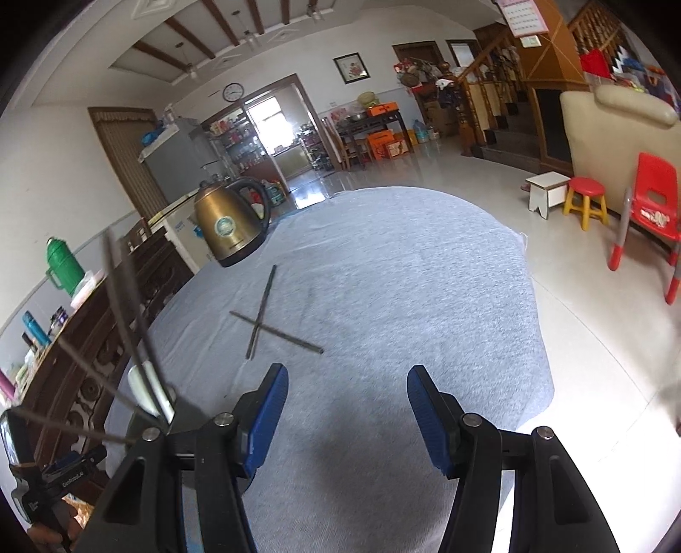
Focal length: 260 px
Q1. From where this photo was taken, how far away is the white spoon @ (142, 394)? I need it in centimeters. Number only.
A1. 15.7

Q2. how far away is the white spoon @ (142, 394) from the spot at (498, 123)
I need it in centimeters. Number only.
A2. 353.7

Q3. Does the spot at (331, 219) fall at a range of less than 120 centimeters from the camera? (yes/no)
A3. Yes

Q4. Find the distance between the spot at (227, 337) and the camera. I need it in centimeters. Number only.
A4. 38.4

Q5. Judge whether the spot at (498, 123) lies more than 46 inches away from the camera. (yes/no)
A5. Yes

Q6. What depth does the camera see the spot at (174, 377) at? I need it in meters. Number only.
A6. 0.362

